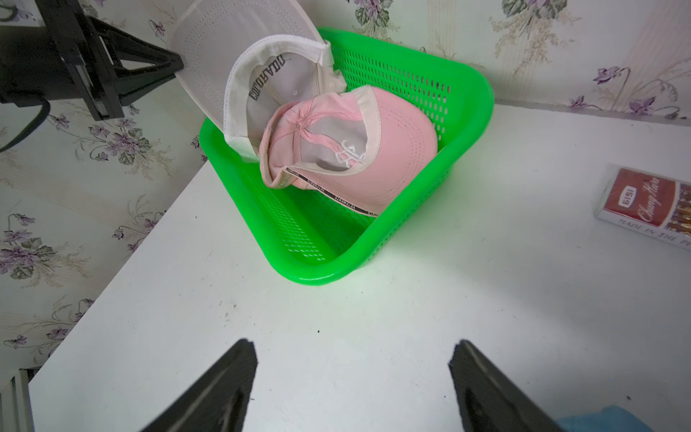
> Measure how far the pink cap is from the gripper's fingertips. [cm] Reply in plain English.
Close to 30.3 centimetres.
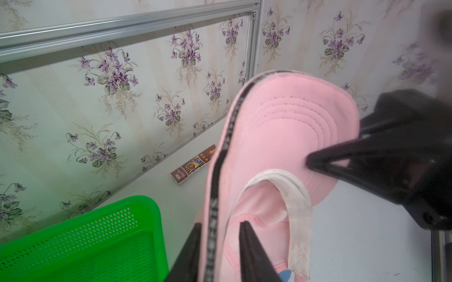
> Measure how far the pink baseball cap is from the gripper's fingertips. [cm] Reply in plain English.
Close to 8.7 centimetres.
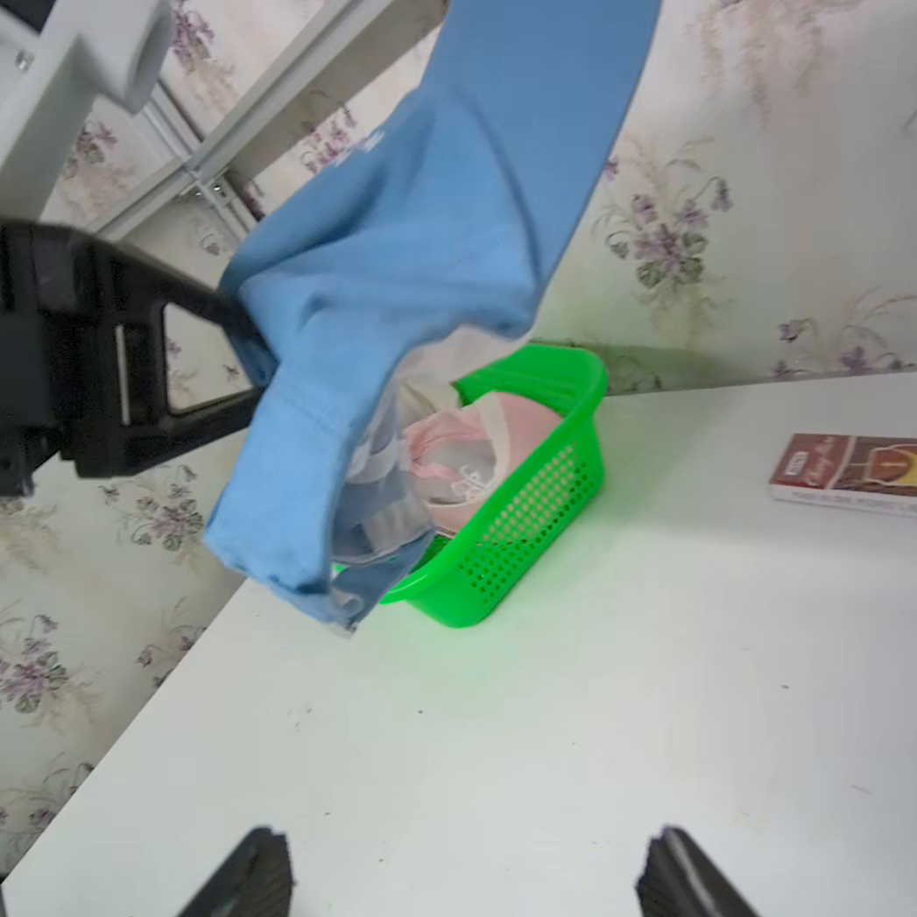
> Measure how far the green perforated plastic basket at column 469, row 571 is from the gripper's fingertips. [cm] Reply in plain English.
Close to 36.0 centimetres.
